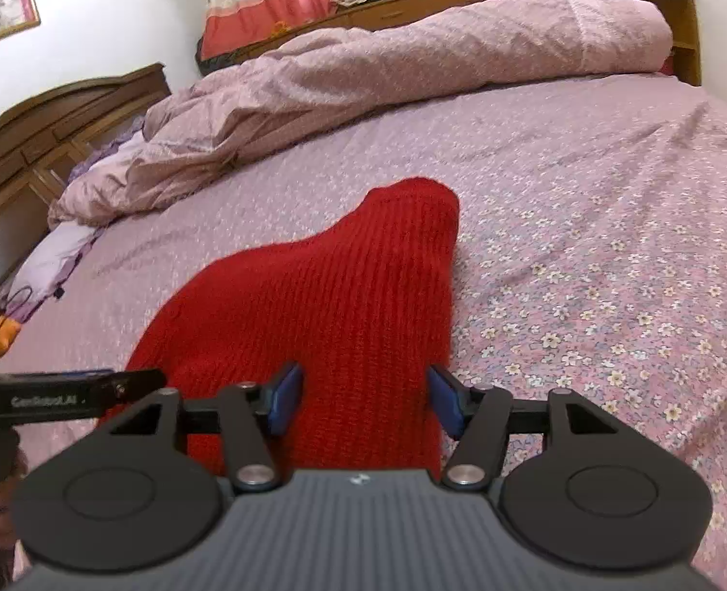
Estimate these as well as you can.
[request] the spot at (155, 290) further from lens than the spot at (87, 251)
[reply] no
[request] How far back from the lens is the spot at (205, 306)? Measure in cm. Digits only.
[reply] 21.0
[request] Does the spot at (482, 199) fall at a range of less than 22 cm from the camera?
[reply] no
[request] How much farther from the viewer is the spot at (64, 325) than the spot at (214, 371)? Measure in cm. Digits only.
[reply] 32.5
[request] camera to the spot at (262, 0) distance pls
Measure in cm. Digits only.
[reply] 184.9
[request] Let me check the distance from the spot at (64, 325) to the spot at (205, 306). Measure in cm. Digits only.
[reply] 50.0
